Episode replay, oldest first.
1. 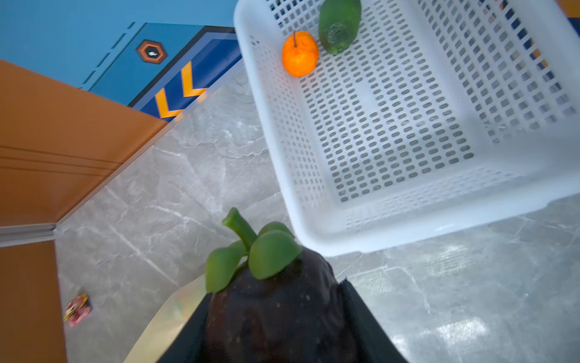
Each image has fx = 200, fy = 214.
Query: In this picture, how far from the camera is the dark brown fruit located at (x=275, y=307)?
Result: about 63 mm
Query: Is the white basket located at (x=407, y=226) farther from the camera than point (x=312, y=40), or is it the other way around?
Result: point (x=312, y=40)
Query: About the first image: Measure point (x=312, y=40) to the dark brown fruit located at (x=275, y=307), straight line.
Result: about 343 mm
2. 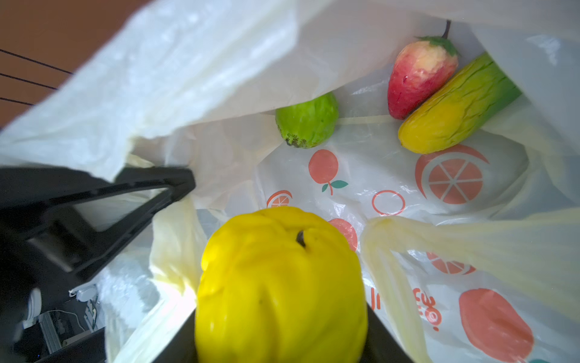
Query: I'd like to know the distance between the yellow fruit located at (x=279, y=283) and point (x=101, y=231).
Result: about 116 mm
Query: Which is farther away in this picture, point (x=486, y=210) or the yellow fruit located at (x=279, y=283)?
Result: point (x=486, y=210)
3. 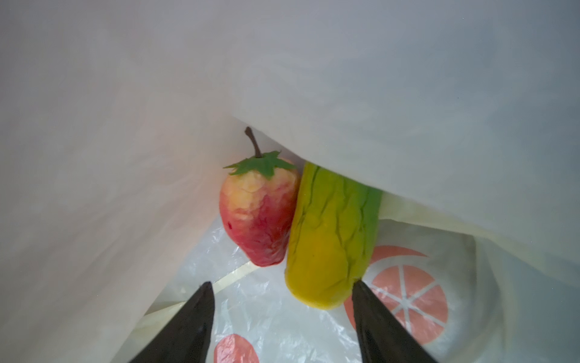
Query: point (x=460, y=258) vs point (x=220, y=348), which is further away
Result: point (x=220, y=348)
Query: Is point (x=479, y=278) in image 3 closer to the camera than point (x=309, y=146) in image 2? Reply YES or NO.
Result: YES
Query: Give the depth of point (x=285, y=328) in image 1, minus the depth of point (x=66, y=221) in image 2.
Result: -36 mm
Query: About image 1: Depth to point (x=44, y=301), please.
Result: about 605 mm
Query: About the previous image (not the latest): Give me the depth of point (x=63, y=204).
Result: about 86 mm
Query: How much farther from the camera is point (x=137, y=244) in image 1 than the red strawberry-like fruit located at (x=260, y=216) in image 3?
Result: 372 mm
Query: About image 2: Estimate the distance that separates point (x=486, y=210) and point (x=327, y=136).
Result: about 174 mm
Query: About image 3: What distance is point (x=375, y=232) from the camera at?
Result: about 114 mm
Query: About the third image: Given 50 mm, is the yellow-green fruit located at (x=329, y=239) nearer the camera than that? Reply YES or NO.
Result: NO
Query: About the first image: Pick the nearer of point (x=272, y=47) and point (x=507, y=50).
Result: point (x=507, y=50)
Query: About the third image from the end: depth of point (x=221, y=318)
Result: about 67 mm
